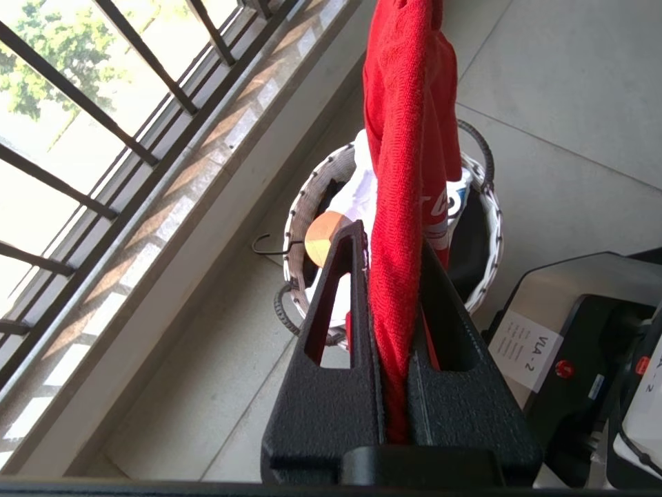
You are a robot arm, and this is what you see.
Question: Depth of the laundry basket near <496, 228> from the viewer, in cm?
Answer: The camera is 71.1cm from the laundry basket near <496, 228>.

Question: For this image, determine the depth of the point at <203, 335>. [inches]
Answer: I'd estimate 44.4in.

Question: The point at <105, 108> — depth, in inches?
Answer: Estimated at 31.4in.

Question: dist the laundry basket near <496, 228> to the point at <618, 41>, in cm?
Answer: Around 81.5cm.

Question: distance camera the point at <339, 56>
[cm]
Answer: 109.2cm or so.

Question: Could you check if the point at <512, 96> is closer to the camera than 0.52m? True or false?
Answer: false

